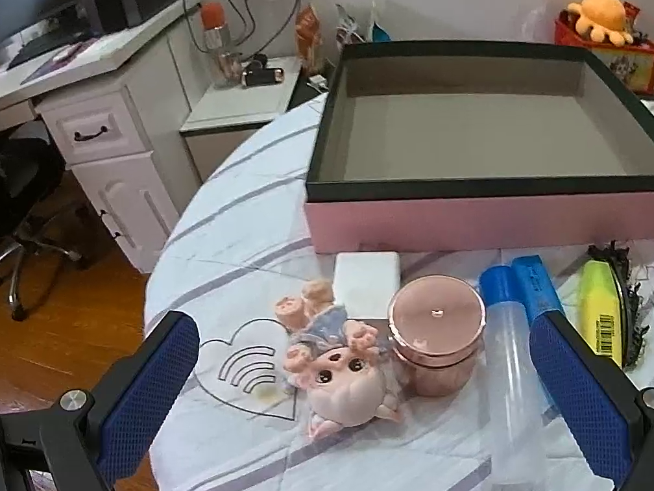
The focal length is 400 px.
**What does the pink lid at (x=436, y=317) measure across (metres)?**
0.043 m

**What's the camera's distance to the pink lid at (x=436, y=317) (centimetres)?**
17.2 cm

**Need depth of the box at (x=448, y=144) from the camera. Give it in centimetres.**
34.7 cm

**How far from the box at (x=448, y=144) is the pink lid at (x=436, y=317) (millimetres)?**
207 mm

